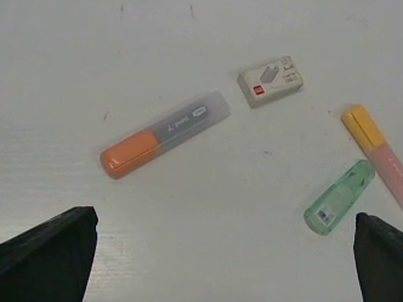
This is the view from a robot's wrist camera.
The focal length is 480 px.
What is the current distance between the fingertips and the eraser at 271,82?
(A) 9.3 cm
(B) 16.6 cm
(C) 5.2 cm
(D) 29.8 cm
D
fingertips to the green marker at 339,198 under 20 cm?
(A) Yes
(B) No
B
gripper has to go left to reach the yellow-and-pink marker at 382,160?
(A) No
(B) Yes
A
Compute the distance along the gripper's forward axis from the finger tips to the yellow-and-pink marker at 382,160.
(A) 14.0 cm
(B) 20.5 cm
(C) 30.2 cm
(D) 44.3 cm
B
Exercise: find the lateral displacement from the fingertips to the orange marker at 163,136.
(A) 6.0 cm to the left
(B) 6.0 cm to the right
A
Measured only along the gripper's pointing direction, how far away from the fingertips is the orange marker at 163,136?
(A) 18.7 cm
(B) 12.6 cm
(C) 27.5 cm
A
